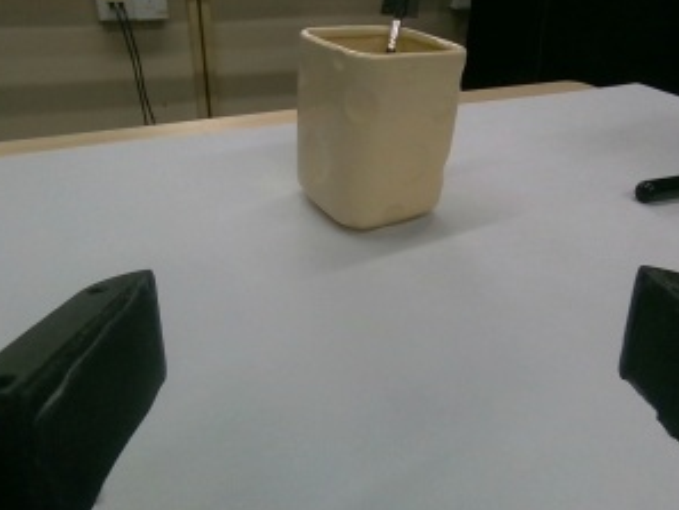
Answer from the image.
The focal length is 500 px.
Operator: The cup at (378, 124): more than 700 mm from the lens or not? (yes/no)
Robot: no
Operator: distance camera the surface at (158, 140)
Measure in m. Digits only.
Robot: 0.427
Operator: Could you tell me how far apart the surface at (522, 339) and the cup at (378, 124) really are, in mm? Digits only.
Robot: 136
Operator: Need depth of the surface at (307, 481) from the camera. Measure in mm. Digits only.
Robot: 177
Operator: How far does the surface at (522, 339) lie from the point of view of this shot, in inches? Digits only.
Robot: 9.6
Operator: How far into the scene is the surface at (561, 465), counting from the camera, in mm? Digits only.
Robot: 187
